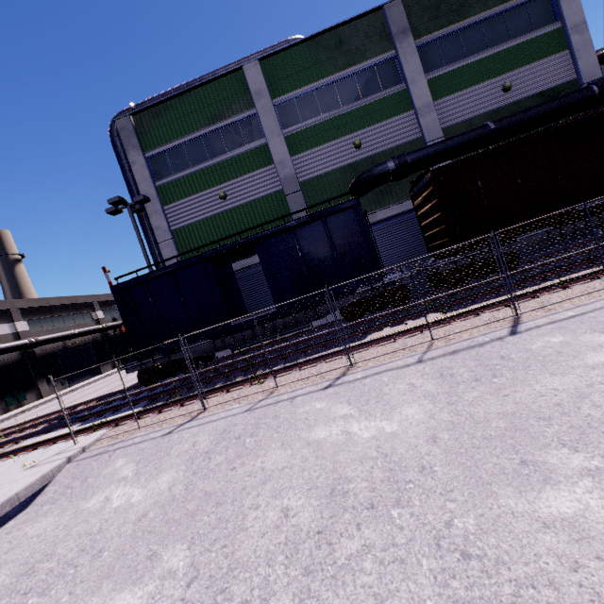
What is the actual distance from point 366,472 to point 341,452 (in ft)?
2.28

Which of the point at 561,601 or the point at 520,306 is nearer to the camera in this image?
the point at 561,601

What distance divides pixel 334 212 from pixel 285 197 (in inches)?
243

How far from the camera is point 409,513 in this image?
10.6ft

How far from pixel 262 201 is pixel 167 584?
16.6 metres

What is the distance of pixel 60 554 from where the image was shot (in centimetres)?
456

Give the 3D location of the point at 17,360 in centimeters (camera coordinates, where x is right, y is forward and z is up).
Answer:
(-2890, 3067, -589)

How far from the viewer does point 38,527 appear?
18.5 feet

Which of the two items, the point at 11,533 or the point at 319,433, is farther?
the point at 11,533

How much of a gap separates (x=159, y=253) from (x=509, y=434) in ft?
63.9

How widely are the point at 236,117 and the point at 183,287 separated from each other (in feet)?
35.5

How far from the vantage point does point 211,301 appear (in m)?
12.7

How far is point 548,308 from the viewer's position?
7113 millimetres

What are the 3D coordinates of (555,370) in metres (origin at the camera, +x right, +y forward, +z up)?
(4.21, 5.02, -1.14)

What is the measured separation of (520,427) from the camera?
3.95 metres

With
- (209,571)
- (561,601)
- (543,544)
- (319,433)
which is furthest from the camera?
(319,433)

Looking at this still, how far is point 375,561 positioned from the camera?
283 centimetres

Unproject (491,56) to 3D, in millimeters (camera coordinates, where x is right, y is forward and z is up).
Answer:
(9839, 15703, 12783)

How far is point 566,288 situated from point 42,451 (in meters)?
15.2

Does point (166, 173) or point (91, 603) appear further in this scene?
point (166, 173)

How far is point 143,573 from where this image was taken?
364 centimetres

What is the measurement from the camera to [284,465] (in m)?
4.90

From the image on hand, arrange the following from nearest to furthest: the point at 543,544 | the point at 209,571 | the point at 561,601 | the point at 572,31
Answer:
1. the point at 561,601
2. the point at 543,544
3. the point at 209,571
4. the point at 572,31
